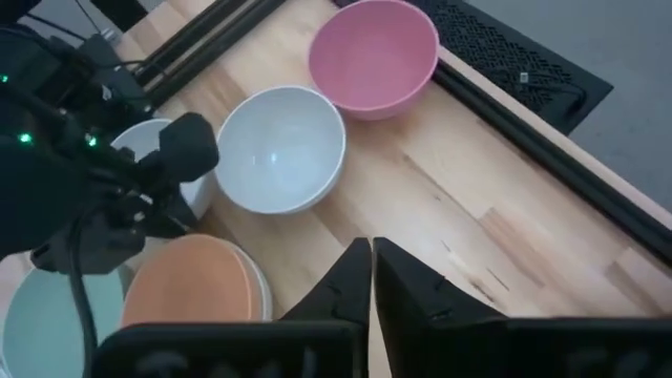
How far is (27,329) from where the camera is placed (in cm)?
38.4

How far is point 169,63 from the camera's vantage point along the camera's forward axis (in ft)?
1.73

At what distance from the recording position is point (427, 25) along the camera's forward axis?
0.38 metres

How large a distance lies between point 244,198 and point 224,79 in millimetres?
228

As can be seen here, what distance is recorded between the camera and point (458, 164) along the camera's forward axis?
40.2cm

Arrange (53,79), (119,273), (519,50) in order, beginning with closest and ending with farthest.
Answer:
(119,273) < (53,79) < (519,50)

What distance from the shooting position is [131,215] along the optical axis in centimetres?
25.6

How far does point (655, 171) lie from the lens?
113.4 centimetres

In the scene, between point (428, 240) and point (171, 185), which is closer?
point (171, 185)

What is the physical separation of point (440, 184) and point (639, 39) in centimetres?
146.5

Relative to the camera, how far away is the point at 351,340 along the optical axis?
0.04 metres

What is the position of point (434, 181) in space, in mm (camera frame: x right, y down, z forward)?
(114, -11, 401)

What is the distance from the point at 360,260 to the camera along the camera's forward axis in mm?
86

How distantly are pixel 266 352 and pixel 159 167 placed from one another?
0.29 metres

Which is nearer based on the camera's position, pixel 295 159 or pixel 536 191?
pixel 536 191

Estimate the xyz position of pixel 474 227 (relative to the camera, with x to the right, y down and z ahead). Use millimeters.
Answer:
(151, 40, 377)

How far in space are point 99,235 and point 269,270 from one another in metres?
0.20
